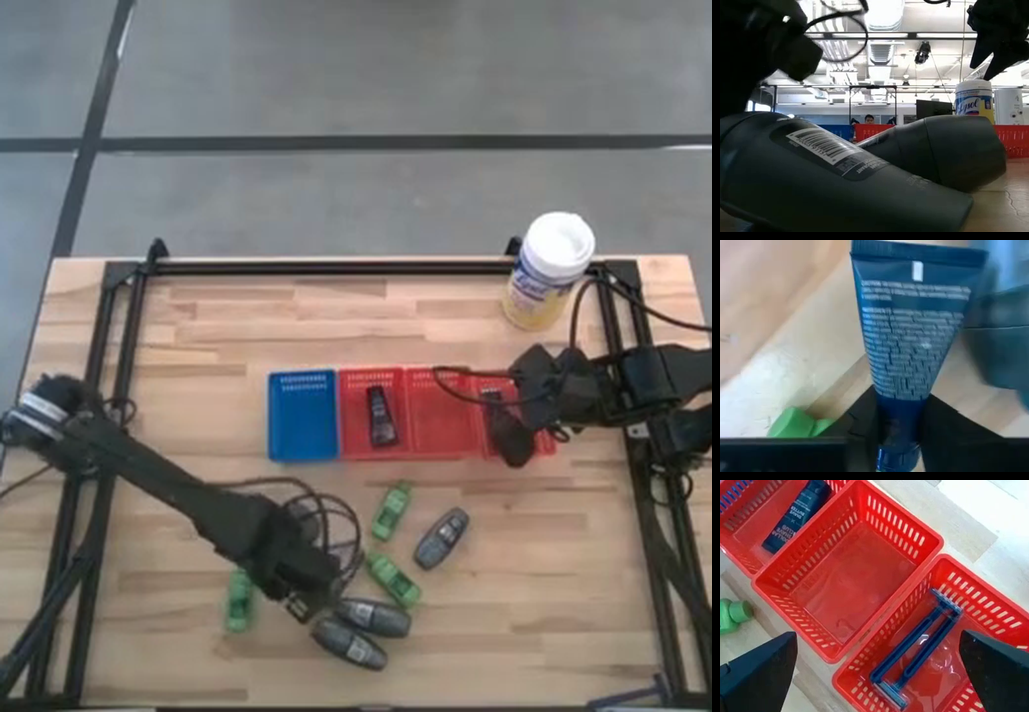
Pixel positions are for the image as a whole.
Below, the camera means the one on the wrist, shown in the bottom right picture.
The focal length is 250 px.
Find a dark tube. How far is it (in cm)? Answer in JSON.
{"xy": [790, 516], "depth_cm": 28.9}
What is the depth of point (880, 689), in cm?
24.1
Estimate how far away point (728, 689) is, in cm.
6.0
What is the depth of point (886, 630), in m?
0.231
